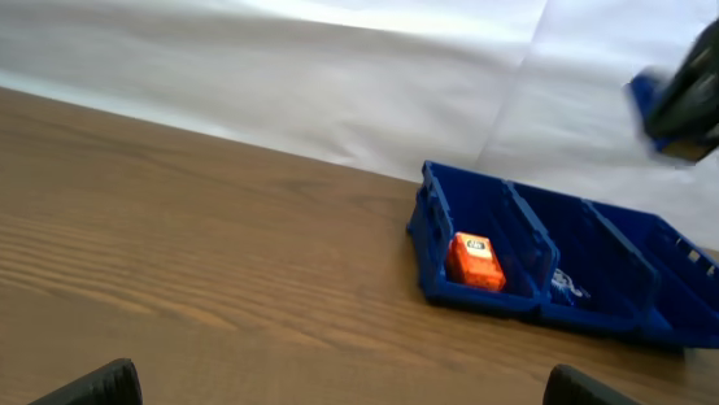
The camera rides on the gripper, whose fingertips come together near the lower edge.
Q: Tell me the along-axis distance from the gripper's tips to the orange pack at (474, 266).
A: Approximately 0.269 m
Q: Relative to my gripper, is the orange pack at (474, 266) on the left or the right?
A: Right
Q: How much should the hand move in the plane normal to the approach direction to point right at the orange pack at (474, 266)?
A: Right 0.112 m and down 0.124 m
